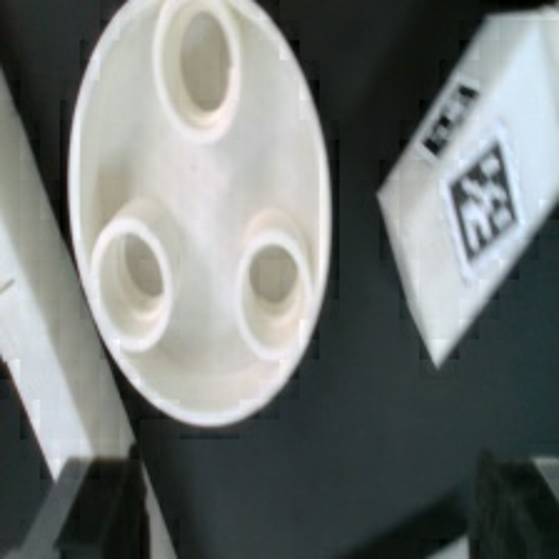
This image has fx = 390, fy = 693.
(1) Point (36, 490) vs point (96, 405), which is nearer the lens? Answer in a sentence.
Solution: Point (96, 405) is closest.
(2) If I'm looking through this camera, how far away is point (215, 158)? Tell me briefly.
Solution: 0.17 metres.
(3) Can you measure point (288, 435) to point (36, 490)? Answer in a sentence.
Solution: That's roughly 0.14 metres.
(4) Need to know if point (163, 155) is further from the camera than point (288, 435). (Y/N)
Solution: N.
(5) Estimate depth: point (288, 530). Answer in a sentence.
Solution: That's 0.22 metres.
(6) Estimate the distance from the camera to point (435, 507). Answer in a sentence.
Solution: That's 0.21 metres.
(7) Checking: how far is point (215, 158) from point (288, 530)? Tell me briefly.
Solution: 0.12 metres or so.
